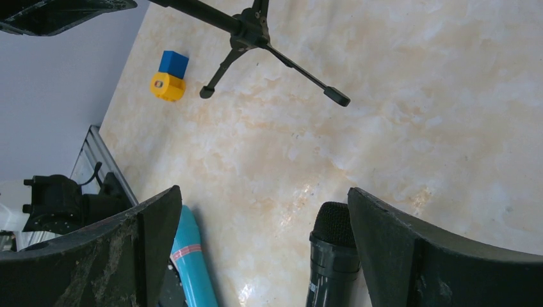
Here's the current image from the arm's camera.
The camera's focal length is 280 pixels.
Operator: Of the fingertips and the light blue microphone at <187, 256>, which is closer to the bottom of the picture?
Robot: The light blue microphone at <187, 256> is closer to the bottom edge than the fingertips.
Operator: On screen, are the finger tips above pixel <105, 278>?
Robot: Yes.
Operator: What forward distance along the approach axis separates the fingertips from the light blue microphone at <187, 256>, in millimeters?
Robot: Roughly 48 mm.
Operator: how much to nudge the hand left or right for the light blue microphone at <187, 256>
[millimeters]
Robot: It comes to 103 mm to the left.
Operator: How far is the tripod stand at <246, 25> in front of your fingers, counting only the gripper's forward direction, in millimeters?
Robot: 185 mm along the approach axis.
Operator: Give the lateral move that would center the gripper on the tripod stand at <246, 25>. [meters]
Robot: Should be 0.020 m to the left.
